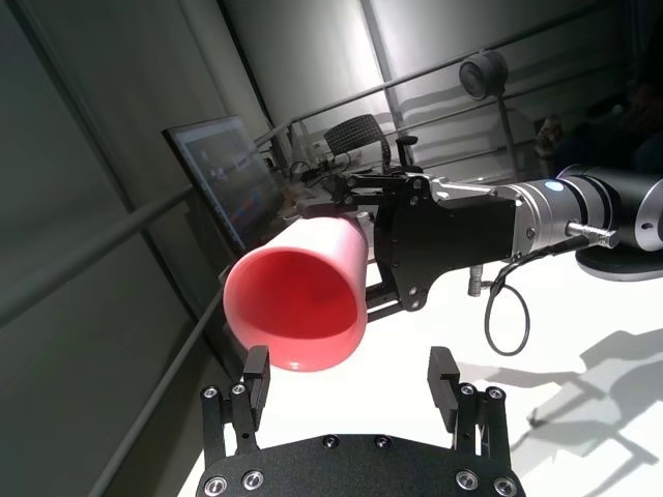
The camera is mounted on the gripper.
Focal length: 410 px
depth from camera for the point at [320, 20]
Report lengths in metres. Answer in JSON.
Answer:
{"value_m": 2.987}
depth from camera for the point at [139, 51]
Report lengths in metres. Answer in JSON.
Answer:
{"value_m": 1.664}
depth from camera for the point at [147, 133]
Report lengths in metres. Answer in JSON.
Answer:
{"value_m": 1.552}
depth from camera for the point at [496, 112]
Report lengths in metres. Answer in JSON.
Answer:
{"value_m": 2.989}
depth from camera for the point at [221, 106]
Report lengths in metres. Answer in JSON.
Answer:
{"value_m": 2.432}
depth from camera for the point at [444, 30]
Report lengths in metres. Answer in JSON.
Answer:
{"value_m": 2.833}
